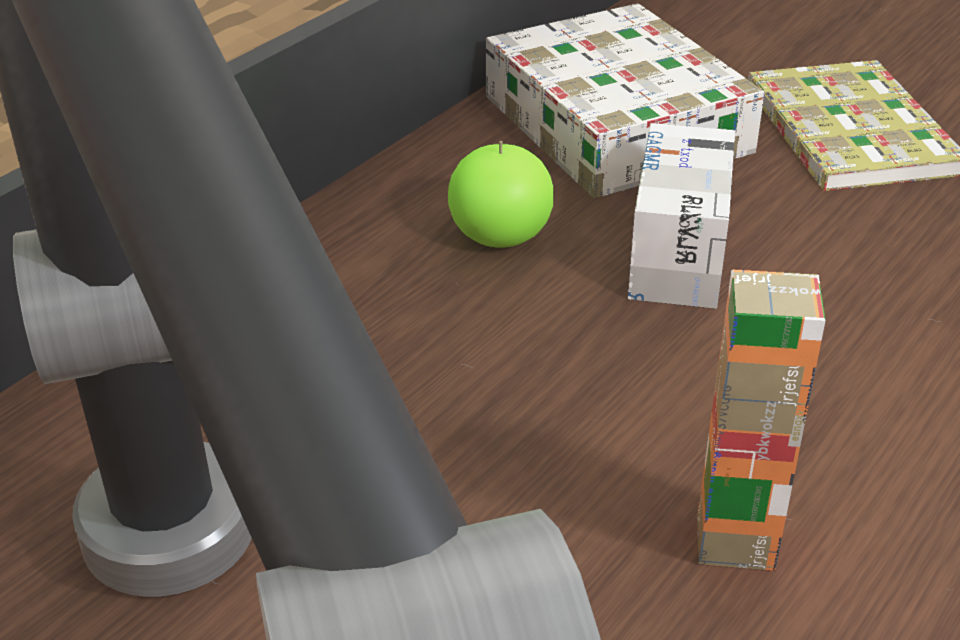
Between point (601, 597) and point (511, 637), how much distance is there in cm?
40.8

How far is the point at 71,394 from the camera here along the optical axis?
34.70 inches

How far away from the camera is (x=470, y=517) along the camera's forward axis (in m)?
0.787

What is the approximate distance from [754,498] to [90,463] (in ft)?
1.385

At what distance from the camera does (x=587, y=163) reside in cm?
106.6

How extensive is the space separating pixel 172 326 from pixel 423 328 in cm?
53.9

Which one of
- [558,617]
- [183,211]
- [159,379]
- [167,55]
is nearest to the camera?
[558,617]

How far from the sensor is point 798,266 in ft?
3.263

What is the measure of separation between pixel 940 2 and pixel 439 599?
48.35 inches

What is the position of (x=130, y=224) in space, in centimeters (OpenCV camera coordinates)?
(-11.3, -3.1, 41.3)

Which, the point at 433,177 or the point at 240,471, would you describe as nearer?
the point at 240,471

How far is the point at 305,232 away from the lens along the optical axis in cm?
41.7

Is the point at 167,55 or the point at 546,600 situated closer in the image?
the point at 546,600

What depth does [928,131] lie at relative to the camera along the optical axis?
3.697 ft

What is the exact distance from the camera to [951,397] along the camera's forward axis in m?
0.871

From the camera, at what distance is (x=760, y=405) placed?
0.674 m

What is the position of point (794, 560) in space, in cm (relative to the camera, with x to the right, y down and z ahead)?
(18.7, 14.3, 75.7)
